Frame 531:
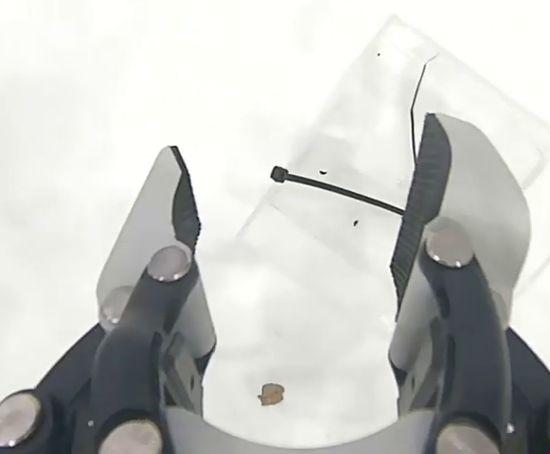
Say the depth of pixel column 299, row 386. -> I'd estimate 0.233 metres.
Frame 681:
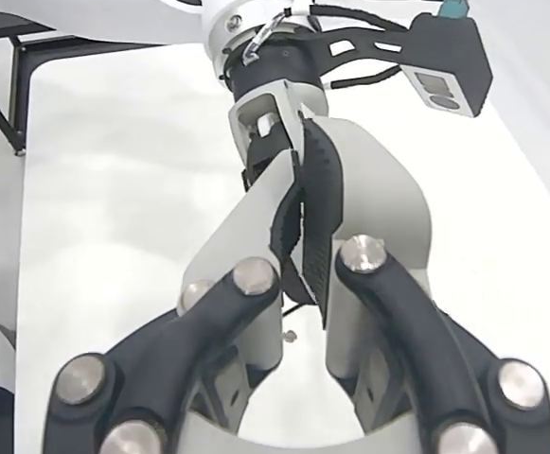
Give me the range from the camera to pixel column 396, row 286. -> Its depth is about 0.081 metres.
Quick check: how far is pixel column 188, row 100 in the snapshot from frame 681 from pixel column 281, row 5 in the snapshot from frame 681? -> Close to 0.323 metres.
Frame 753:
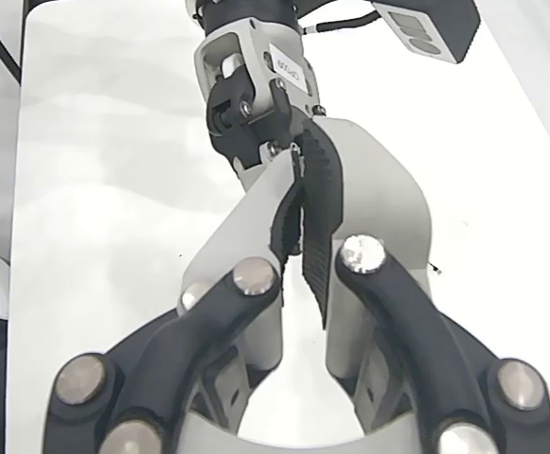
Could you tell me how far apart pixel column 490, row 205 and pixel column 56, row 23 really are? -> Around 0.546 metres.
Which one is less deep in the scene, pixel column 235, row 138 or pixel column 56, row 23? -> Pixel column 235, row 138 is in front.
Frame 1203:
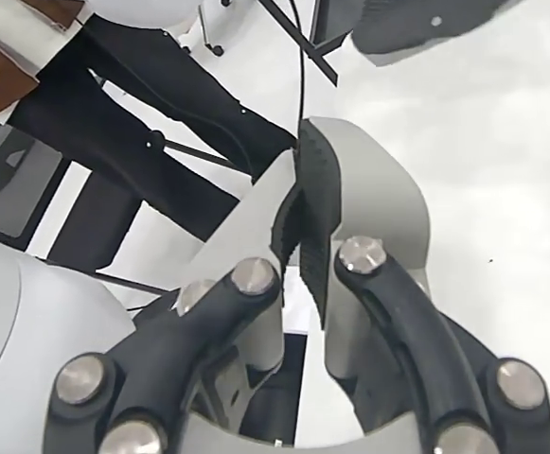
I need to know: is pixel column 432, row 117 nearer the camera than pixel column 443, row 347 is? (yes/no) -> no
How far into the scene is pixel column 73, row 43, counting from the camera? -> About 0.801 metres from the camera.
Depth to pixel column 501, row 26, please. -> That's 0.385 metres.
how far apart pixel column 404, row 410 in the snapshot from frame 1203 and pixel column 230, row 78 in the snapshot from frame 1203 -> roughly 2.151 metres
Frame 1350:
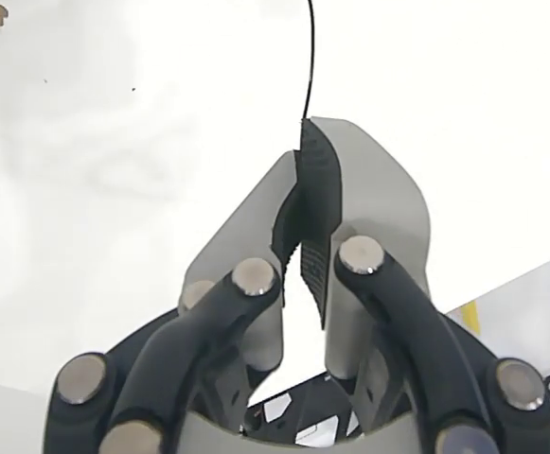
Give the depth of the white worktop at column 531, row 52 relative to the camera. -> 0.269 metres, roughly.
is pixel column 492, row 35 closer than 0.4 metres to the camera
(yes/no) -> yes
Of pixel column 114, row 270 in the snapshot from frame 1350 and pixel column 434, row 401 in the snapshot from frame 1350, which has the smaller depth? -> That would be pixel column 434, row 401 in the snapshot from frame 1350.
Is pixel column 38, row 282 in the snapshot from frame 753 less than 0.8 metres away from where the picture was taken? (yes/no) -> yes
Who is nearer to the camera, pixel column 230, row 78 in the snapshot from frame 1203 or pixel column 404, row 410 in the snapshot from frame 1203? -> Looks like pixel column 404, row 410 in the snapshot from frame 1203.
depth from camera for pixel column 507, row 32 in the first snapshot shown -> Maybe 0.166 metres.
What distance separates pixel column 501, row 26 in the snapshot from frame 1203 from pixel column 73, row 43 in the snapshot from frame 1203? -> I get 0.725 metres.
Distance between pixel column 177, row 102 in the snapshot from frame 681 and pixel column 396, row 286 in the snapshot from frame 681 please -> About 0.525 metres.
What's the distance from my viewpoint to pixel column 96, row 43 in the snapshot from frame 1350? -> Roughly 0.192 metres.
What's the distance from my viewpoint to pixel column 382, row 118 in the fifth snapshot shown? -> Estimated at 0.283 metres.
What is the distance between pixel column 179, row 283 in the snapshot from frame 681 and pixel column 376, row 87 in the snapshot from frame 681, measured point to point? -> 0.342 metres
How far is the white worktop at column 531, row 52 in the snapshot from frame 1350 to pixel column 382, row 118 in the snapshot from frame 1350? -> Just about 0.108 metres.
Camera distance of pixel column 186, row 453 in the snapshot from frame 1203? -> That's 0.068 metres.
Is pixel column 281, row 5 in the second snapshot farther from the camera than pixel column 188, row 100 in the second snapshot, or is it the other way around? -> I'd go with pixel column 188, row 100 in the second snapshot.
